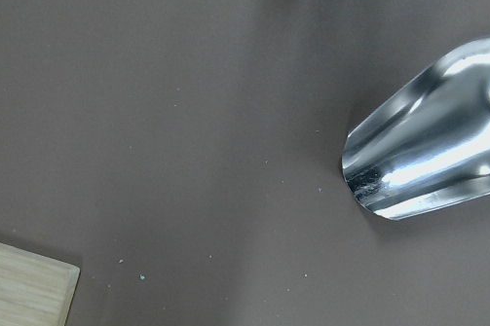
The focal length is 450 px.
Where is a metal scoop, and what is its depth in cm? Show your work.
Position in the image: (461, 126)
Edges: (447, 53), (489, 194)
Span in pixels = sqrt((489 - 447)**2 + (194 - 53)**2) = 147 px
Real span ~ 9.7 cm
Depth = focal length * real span / span in pixels = 450 * 9.7 / 147 = 29.7 cm
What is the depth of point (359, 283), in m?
0.33
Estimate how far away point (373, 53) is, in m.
0.33
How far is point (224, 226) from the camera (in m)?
0.33
